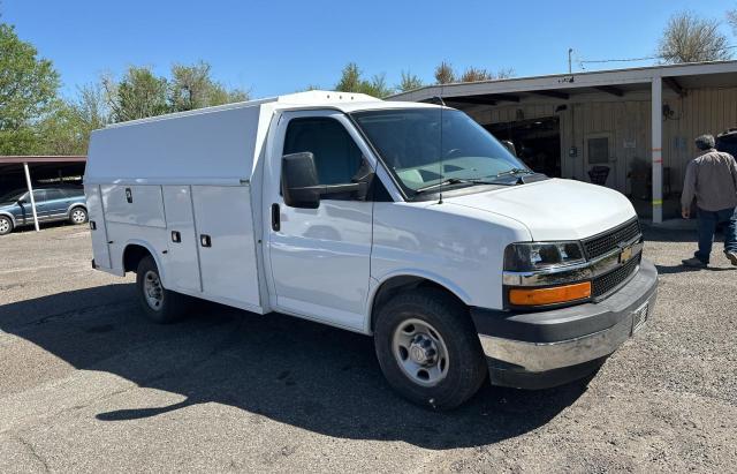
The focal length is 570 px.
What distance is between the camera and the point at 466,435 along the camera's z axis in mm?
3648

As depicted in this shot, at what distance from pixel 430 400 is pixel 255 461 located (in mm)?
1223

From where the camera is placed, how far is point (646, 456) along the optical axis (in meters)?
3.28

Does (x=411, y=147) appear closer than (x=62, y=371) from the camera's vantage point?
Yes

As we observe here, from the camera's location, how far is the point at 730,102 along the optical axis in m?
15.4

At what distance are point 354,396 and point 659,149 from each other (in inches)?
380

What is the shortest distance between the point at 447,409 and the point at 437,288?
2.73 feet

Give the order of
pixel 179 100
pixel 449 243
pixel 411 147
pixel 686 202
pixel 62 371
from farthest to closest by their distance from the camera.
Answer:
1. pixel 179 100
2. pixel 686 202
3. pixel 62 371
4. pixel 411 147
5. pixel 449 243

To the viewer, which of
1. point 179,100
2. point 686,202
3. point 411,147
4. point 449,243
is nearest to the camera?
point 449,243

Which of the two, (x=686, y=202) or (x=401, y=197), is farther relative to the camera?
(x=686, y=202)

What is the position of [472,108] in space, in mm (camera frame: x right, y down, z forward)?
(3269, -4009, 17875)

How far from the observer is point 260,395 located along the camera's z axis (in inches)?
175

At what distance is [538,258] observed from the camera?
3393 mm

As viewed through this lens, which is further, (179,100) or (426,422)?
(179,100)

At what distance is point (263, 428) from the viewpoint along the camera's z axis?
12.8ft

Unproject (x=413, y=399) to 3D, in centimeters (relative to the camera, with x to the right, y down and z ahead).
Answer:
(32, 115, 402)

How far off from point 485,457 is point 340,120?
2.56 m

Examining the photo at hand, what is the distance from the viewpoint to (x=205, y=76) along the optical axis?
41938 mm

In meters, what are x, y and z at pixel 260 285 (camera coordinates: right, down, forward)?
(-0.93, 0.42, 4.90)

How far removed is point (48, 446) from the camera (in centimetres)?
387

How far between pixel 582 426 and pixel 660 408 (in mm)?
603

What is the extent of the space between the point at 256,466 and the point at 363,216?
1.78 meters

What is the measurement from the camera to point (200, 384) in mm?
4734
